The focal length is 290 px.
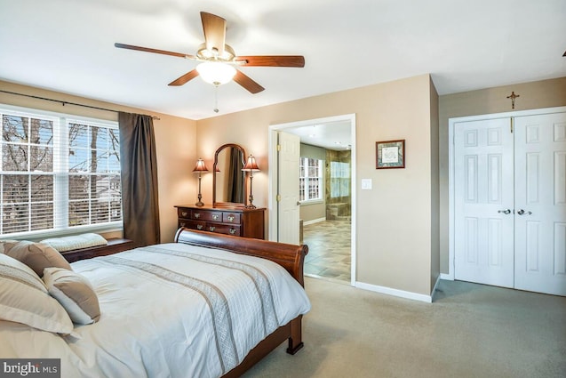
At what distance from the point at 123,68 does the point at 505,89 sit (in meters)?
4.26

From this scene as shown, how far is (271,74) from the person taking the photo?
3.02 meters

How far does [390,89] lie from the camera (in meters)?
3.23

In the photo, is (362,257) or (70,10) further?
(362,257)

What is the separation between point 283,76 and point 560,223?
349 centimetres

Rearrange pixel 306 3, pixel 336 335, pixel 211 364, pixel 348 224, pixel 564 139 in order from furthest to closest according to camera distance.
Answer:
pixel 348 224, pixel 564 139, pixel 336 335, pixel 306 3, pixel 211 364

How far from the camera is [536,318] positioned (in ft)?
8.72

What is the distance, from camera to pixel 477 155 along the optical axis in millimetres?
3616

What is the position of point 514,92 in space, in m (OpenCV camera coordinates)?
(2.71, -1.13, 3.37)

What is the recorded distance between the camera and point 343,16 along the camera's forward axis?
1993 millimetres

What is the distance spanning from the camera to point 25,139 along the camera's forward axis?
3.35 metres

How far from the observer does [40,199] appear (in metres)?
3.47

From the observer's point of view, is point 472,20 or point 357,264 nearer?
point 472,20

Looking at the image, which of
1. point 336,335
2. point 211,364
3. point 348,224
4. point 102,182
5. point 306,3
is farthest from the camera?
point 348,224

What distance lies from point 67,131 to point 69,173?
54cm

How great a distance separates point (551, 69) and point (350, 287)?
3134mm

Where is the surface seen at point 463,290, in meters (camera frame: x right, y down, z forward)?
(2.14, 1.20, 3.40)

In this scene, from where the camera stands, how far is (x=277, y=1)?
1.82m

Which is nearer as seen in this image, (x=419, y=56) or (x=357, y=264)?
(x=419, y=56)

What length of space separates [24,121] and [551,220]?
6146 millimetres

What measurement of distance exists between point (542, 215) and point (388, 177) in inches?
71.8

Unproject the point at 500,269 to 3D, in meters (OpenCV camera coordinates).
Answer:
(2.67, 0.98, 3.51)

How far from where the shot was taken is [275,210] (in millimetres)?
4297
